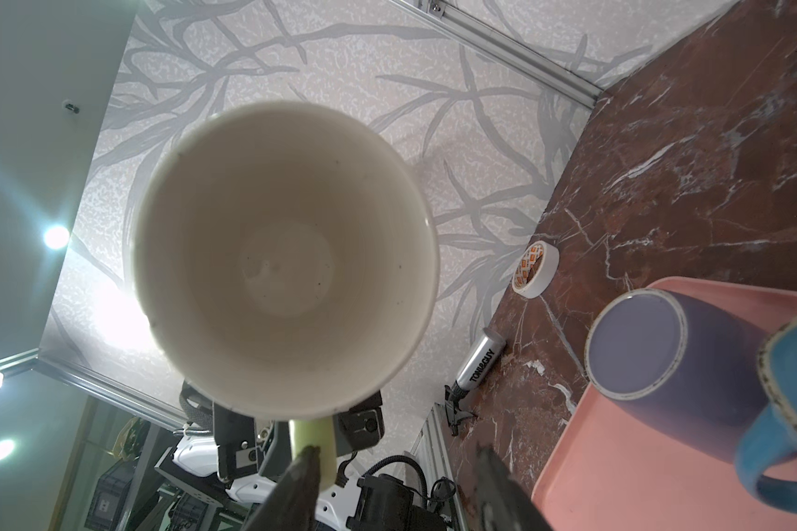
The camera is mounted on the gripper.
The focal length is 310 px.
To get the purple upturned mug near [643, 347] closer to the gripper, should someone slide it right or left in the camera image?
left
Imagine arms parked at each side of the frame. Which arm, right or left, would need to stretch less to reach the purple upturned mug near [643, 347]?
right
